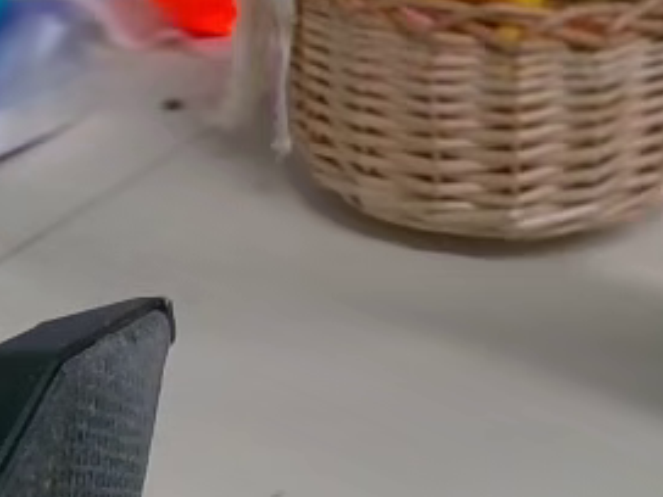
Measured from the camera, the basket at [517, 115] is 37.0 cm away.
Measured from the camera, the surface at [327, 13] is 38.6 cm away.
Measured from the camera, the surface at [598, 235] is 42.1 cm away.
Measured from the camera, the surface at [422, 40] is 36.3 cm away.
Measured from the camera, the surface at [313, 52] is 40.1 cm away.
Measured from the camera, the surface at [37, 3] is 49.5 cm away.
